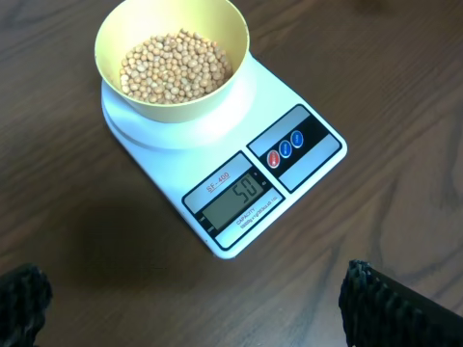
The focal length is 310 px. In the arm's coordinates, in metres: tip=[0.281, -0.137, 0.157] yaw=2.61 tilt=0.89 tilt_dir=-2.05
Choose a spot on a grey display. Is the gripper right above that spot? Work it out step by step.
Grey display: at (245, 191)
Where the gripper would land: (206, 304)
Offset right in the picture ≈ 0.032 m
Offset up in the picture ≈ 0.086 m
Picture right, in the arm's axes = (cos(yaw), sin(yaw)) = (cos(2.61), sin(2.61)) = (-0.862, 0.507)
Picture up, in the arm's axes = (-sin(yaw), cos(yaw)) = (-0.507, -0.862)
Move = offset right × picture right + offset up × picture up = 0.032 × (-0.862, 0.507) + 0.086 × (-0.507, -0.862) = (-0.071, -0.058) m
Target = tip + move = (0.281, -0.137) + (-0.071, -0.058) = (0.210, -0.195) m
Distance to move = √((-0.071)² + (-0.058)²) = 0.092 m
Lined up (within 0.02 m)? 0.092 ≥ 0.02, so no
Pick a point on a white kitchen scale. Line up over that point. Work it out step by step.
White kitchen scale: at (234, 162)
Where the gripper would land: (206, 304)
Offset right in the picture ≈ 0.024 m
Offset up in the picture ≈ 0.111 m
Picture right, in the arm's axes = (cos(yaw), sin(yaw)) = (cos(2.61), sin(2.61)) = (-0.862, 0.507)
Picture up, in the arm's axes = (-sin(yaw), cos(yaw)) = (-0.507, -0.862)
Move = offset right × picture right + offset up × picture up = 0.024 × (-0.862, 0.507) + 0.111 × (-0.507, -0.862) = (-0.077, -0.084) m
Target = tip + move = (0.281, -0.137) + (-0.077, -0.084) = (0.204, -0.221) m
Distance to move = √((-0.077)² + (-0.084)²) = 0.114 m
Lined up before the move (within 0.02 m)? 0.114 ≥ 0.02, so no
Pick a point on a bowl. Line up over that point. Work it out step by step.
Bowl: at (142, 18)
Where the gripper would land: (206, 304)
Offset right in the picture ≈ -0.054 m
Offset up in the picture ≈ 0.227 m
Picture right, in the arm's axes = (cos(yaw), sin(yaw)) = (cos(2.61), sin(2.61)) = (-0.862, 0.507)
Picture up, in the arm's axes = (-sin(yaw), cos(yaw)) = (-0.507, -0.862)
Move = offset right × picture right + offset up × picture up = -0.054 × (-0.862, 0.507) + 0.227 × (-0.507, -0.862) = (-0.069, -0.223) m
Target = tip + move = (0.281, -0.137) + (-0.069, -0.223) = (0.212, -0.360) m
Distance to move = √((-0.069)² + (-0.223)²) = 0.233 m
Lined up before the move (within 0.02 m)? 0.233 ≥ 0.02, so no
